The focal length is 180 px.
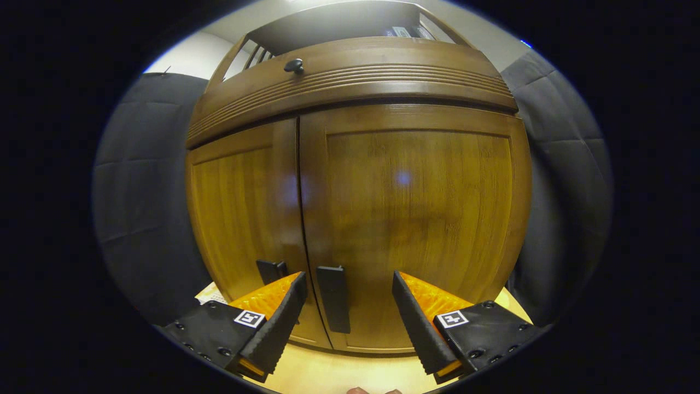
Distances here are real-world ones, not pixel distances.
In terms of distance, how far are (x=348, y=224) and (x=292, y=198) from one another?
7.1 centimetres

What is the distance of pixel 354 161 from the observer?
167 mm

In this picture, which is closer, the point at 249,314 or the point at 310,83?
the point at 249,314

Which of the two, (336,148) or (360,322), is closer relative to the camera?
(336,148)

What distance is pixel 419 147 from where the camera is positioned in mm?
151

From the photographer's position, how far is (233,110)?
18.7 cm

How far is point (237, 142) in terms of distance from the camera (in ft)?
0.626

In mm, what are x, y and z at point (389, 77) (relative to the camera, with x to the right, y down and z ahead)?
(42, -156, 146)

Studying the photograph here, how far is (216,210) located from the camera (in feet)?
0.731

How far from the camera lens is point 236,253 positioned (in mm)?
230

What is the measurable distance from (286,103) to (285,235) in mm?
183

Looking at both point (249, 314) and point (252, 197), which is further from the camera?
point (252, 197)

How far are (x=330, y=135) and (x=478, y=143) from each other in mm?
155

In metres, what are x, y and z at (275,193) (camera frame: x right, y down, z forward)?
(-0.089, -0.011, 0.195)

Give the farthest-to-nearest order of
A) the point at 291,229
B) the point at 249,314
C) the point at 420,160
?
the point at 291,229 → the point at 420,160 → the point at 249,314

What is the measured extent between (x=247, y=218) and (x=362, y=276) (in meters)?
0.173

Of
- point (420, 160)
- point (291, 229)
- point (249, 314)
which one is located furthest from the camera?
point (291, 229)

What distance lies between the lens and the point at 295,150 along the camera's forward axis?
180 mm

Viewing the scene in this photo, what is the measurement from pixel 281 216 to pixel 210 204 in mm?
153

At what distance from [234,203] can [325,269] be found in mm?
163

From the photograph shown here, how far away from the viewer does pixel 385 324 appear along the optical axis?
7.95 inches

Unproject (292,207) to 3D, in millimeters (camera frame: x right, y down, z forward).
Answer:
(-67, 8, 193)

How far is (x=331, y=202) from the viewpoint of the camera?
0.180 metres
